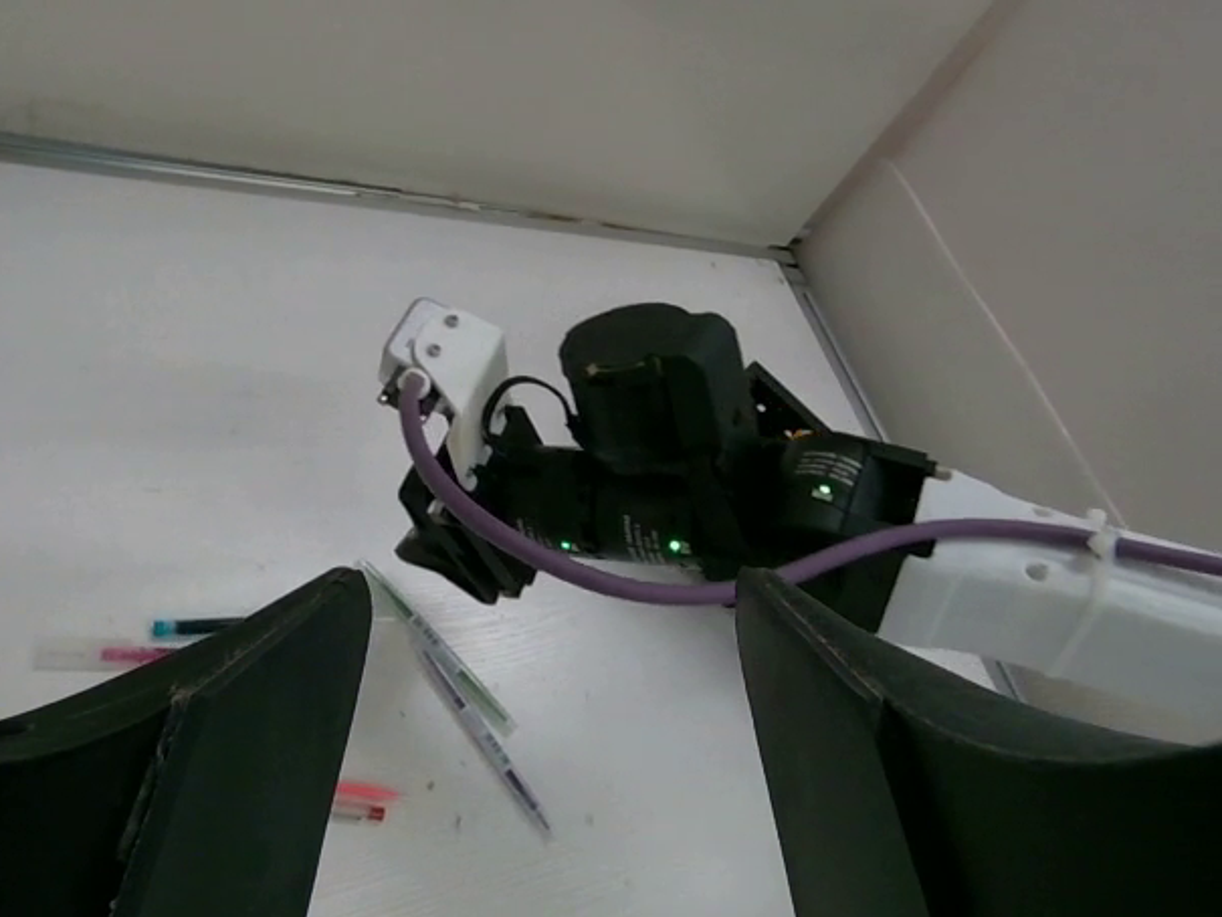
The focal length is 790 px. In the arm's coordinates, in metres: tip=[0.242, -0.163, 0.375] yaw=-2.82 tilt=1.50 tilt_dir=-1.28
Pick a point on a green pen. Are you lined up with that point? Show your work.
Green pen: pixel (439, 651)
Spot straight below the gripper: (276, 874)
Offset right in the picture ≈ 0.074 m
Offset up in the picture ≈ 0.140 m
Picture right, in the arm's axes = (cos(yaw), sin(yaw)) = (cos(-2.82), sin(-2.82)) = (-0.949, -0.316)
Picture up, in the arm's axes = (-sin(yaw), cos(yaw)) = (0.316, -0.949)
Move = offset right × picture right + offset up × picture up = 0.074 × (-0.949, -0.316) + 0.140 × (0.316, -0.949) = (-0.026, -0.156) m
New position = tip + move = (0.242, -0.163) + (-0.026, -0.156) = (0.216, -0.319) m
Length of the move = √((-0.026)² + (-0.156)²) = 0.158 m
Lined up (within 0.02 m)? 0.158 ≥ 0.02, so no
